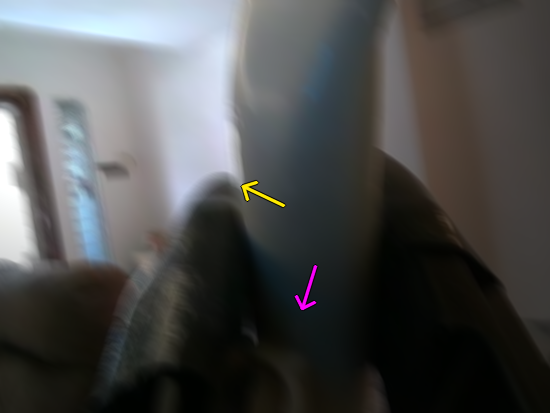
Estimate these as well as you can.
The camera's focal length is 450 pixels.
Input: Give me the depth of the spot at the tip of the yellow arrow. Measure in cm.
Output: About 6.6cm from the camera.
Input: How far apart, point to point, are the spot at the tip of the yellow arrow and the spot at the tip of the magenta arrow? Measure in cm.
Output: They're about 2.0cm apart.
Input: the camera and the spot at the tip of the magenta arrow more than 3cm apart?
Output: Yes
